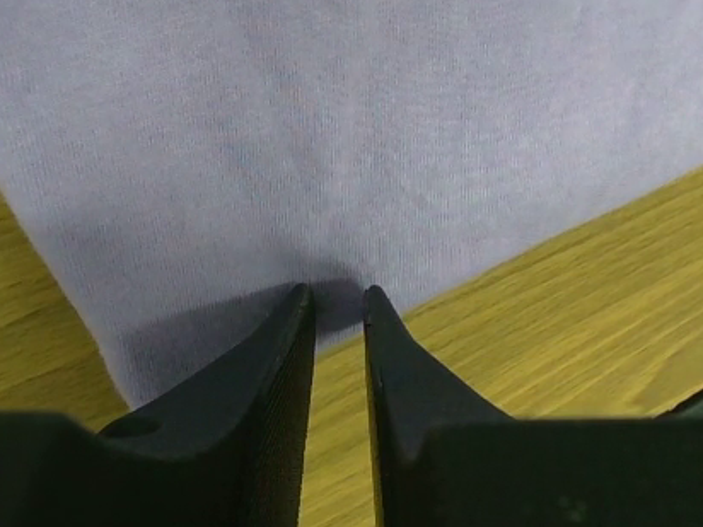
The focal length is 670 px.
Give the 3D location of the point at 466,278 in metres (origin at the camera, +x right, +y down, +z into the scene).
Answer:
(0.028, 0.004, 0.165)

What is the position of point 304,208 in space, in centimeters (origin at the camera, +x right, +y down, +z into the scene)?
(-0.9, -1.1, 13.6)

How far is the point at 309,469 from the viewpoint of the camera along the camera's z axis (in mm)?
180

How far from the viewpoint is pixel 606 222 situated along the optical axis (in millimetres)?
196

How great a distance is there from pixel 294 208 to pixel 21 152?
0.165 feet

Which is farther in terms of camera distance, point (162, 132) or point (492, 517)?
point (162, 132)

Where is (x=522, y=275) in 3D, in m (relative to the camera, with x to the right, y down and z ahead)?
(0.048, 0.003, 0.187)

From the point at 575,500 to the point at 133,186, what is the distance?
10.4 cm

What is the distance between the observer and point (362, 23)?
0.126 m

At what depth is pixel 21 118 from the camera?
0.107 metres

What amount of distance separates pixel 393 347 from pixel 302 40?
59 millimetres

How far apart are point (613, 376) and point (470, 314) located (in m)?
0.076

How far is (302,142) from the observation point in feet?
0.426

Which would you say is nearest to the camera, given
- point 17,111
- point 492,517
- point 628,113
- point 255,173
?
point 492,517

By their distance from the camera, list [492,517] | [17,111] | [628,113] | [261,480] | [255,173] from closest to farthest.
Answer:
1. [492,517]
2. [261,480]
3. [17,111]
4. [255,173]
5. [628,113]

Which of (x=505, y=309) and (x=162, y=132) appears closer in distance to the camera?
(x=162, y=132)

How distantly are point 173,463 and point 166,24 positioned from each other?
0.286 ft

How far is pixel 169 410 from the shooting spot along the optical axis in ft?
0.268

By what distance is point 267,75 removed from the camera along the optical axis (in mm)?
122

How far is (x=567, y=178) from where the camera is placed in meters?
0.164

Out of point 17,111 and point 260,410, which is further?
point 17,111

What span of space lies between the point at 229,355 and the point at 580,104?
105 mm

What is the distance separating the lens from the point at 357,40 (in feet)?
0.416
